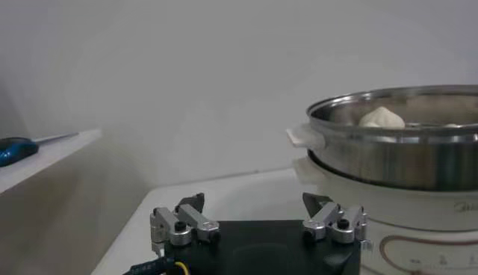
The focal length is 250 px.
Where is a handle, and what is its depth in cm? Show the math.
Pixel: (306, 137)
Endpoints: (288, 136), (323, 136)
Apparent size = 323 - 288 = 35 px
Real size ≈ 5.4 cm
Depth = focal length * real size / apparent size = 250 * 5.4 / 35 = 38.6 cm
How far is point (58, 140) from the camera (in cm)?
56.3
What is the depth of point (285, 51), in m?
0.636
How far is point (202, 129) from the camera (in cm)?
68.7
